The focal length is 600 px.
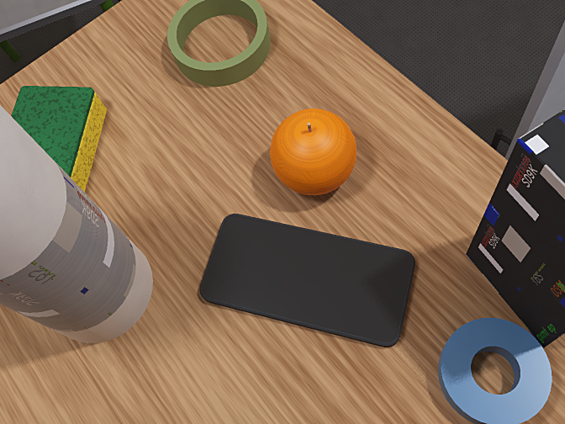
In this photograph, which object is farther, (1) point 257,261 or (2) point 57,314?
(1) point 257,261

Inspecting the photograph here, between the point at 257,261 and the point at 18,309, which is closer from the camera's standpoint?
the point at 18,309

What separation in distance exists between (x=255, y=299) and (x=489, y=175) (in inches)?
8.33

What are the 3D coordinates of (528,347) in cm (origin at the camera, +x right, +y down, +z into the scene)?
(16.6, 9.2, 40.7)

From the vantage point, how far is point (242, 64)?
533mm

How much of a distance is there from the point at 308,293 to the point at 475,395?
0.14 m

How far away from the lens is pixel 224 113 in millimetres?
538

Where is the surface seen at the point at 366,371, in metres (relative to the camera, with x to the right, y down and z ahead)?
(0.061, 0.115, 0.432)

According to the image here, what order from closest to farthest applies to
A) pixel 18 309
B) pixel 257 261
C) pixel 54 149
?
pixel 18 309
pixel 257 261
pixel 54 149

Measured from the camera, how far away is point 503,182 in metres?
0.34

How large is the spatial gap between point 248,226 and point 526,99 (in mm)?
1320

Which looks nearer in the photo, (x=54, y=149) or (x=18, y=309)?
(x=18, y=309)

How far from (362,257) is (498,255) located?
0.10 metres

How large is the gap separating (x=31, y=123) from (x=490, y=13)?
1.52m

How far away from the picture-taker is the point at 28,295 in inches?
13.86

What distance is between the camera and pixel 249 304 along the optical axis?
0.45 m

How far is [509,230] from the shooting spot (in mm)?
368

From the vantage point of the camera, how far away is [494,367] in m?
0.42

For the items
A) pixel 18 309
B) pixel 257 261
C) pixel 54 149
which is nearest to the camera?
pixel 18 309

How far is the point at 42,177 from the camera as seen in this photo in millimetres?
314

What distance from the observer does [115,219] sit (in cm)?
50.8

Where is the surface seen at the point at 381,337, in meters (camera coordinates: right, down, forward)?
(0.071, 0.090, 0.432)

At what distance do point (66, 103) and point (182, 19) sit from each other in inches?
5.30
